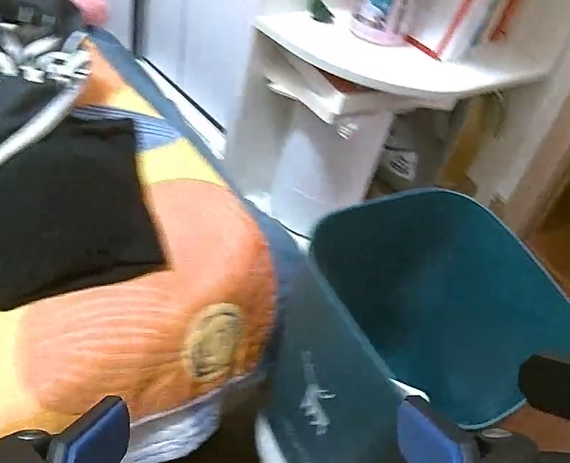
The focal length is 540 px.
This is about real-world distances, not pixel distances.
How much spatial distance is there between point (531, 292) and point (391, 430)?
0.215 metres

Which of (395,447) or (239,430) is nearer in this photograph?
(395,447)

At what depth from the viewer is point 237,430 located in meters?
0.774

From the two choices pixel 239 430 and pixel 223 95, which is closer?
pixel 239 430

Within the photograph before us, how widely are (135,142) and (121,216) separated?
4.93 inches

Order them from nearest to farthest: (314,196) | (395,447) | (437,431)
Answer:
(437,431)
(395,447)
(314,196)

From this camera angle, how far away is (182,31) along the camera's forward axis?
106.6 centimetres

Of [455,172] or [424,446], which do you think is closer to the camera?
[424,446]

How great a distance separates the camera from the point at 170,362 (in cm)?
42.4

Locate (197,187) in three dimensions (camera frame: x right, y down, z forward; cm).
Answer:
(-8.5, -4.4, 52.1)

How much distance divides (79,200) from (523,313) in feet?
1.390

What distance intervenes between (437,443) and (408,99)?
0.770 meters

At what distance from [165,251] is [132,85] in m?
0.268

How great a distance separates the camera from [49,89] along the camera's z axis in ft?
1.542

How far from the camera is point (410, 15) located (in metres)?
0.763

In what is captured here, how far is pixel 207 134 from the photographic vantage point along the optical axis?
3.502 ft

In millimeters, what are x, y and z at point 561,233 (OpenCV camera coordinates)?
(711, -7, 1258)

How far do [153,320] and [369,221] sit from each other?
209mm

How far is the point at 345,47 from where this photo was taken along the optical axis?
0.758 meters

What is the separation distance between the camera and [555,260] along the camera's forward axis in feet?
3.874

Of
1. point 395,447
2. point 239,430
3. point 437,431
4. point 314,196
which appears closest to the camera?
point 437,431

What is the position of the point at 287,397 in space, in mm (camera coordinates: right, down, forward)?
(3, 160, 503)

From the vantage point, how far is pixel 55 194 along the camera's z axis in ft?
1.379
